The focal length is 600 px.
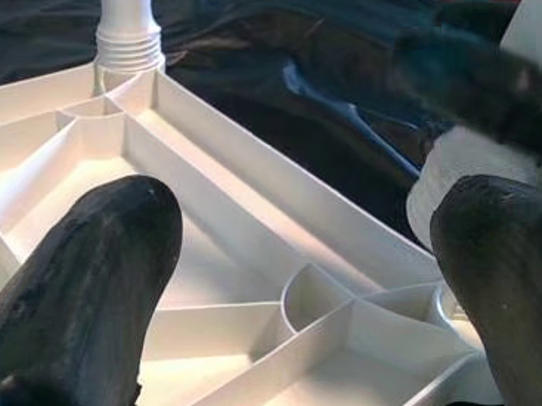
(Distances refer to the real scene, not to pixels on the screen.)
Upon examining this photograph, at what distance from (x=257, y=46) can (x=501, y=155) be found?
38.7 cm

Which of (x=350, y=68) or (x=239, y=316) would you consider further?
(x=350, y=68)

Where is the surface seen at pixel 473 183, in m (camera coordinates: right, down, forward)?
(0.032, -0.003, 0.096)

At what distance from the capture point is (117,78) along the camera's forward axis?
432 millimetres

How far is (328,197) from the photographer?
0.327m

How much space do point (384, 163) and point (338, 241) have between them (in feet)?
0.296

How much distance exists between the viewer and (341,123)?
42.4 centimetres

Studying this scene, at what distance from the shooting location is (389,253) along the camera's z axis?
29.4 centimetres

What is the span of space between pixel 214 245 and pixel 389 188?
0.377 ft

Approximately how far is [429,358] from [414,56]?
12.8cm

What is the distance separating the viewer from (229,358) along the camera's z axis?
252mm

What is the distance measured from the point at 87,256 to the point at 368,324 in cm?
20.1

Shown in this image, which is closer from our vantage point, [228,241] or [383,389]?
[383,389]

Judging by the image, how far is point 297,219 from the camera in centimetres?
33.8

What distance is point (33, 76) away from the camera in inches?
17.98

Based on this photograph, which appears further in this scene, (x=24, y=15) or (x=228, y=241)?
(x=24, y=15)

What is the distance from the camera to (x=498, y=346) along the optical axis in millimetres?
84

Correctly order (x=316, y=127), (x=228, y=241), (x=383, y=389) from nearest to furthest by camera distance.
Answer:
(x=383, y=389) < (x=228, y=241) < (x=316, y=127)

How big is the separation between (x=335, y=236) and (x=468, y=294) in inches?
8.97

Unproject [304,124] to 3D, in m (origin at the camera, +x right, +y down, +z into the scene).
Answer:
(0.024, -0.055, 0.423)

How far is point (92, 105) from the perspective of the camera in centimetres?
41.3

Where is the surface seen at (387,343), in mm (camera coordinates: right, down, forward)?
(49, 58, 255)

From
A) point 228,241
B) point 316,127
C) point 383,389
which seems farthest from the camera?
point 316,127
